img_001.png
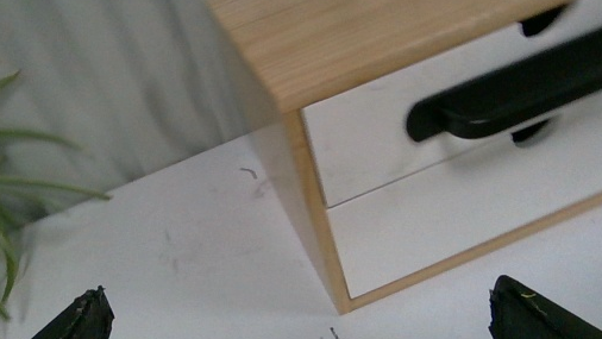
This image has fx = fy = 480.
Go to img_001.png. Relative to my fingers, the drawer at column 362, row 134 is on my right.
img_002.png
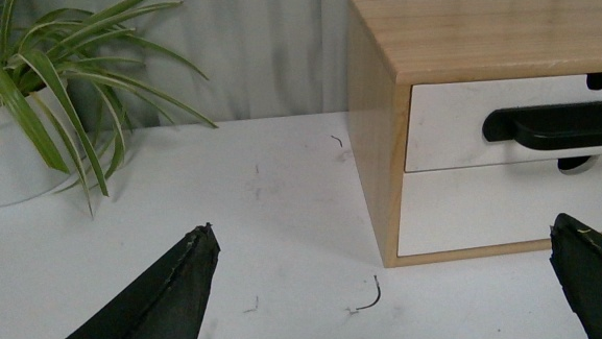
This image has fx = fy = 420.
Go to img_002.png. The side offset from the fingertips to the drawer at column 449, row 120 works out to eight centimetres right.
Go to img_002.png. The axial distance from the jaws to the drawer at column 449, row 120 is twenty-one centimetres.
